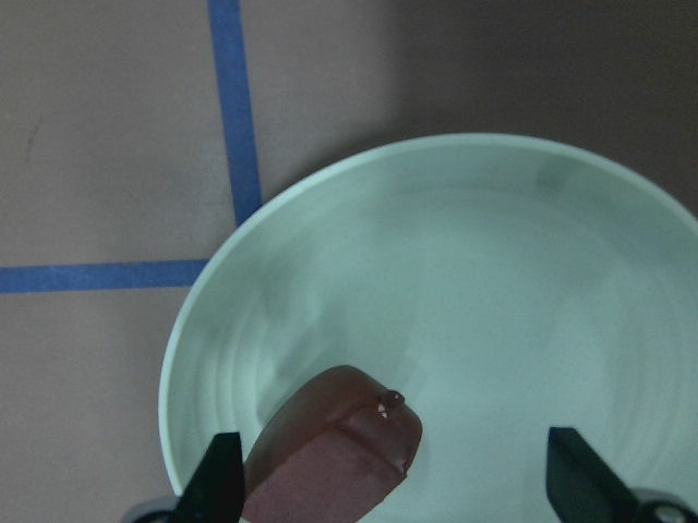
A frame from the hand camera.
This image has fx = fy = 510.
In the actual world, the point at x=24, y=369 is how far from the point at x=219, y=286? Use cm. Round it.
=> 10 centimetres.
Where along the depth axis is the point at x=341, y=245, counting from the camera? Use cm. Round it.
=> 17 centimetres.
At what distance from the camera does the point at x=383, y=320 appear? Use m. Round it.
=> 0.18 metres.
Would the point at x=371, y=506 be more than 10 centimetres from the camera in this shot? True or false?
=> True.
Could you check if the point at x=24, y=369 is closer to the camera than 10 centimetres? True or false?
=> False.
